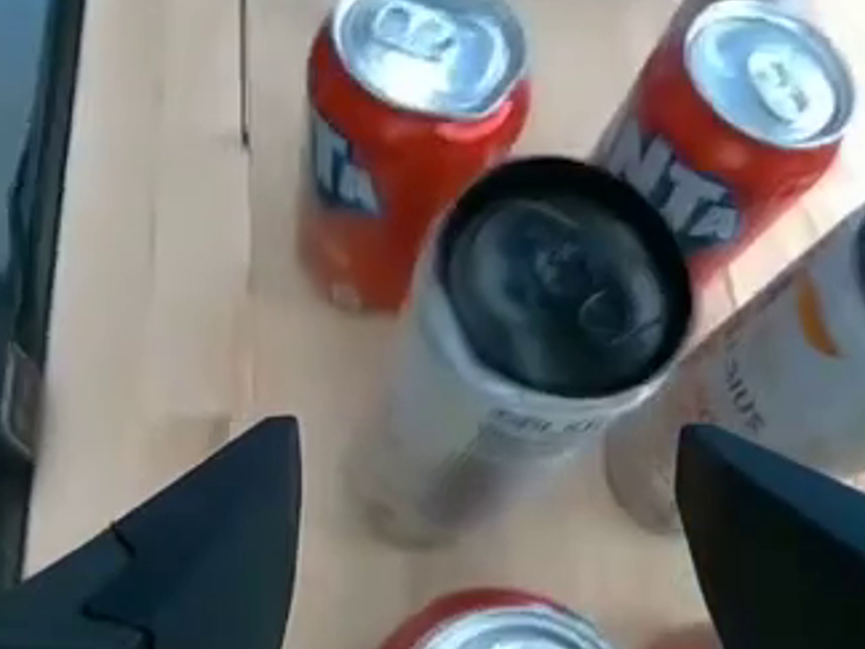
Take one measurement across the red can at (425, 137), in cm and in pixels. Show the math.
True size ≈ 5.8 cm
Endpoints: (310, 131), (512, 142)
Size in pixels = √((512 − 310)² + (142 − 131)²) = 202 px
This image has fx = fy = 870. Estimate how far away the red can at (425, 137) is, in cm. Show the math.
Depth = focal length × true size / size in pixels = 870 × 5.8 / 202 = 25.0 cm
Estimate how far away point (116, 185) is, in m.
0.500
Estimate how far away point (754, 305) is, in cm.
23.5
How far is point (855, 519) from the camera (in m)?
0.077
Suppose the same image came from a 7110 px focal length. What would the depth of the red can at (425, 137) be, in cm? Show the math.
Depth = focal length × true size / size in pixels = 7110 × 5.8 / 202 = 204.1 cm
